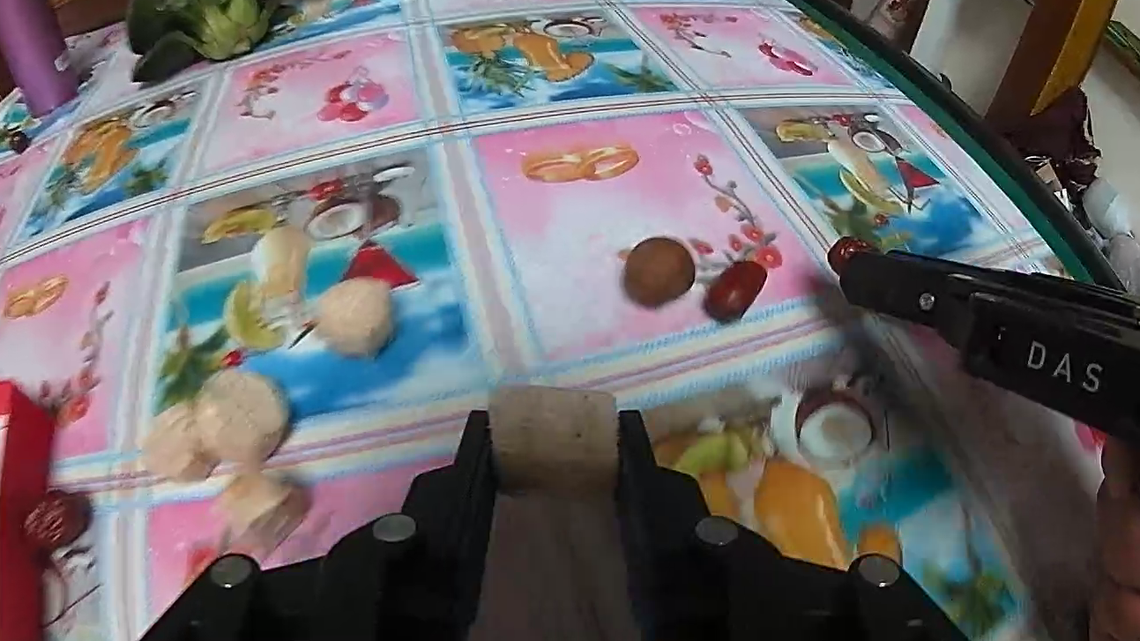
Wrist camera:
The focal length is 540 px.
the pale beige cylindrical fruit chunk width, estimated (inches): 1
